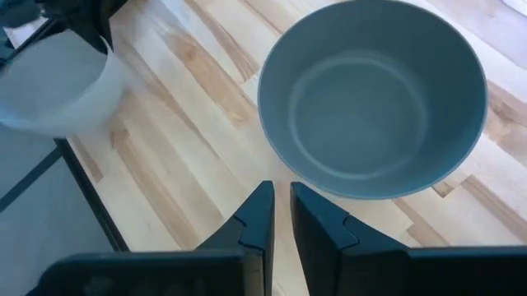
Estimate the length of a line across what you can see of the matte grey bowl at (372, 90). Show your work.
Actual size ≈ 16.4 cm
Opposite edges: (258, 99), (486, 99)
Apparent size = 486 - 258 = 228 px
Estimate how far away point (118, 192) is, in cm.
40.6
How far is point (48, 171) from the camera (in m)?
1.43
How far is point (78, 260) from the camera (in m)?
0.03
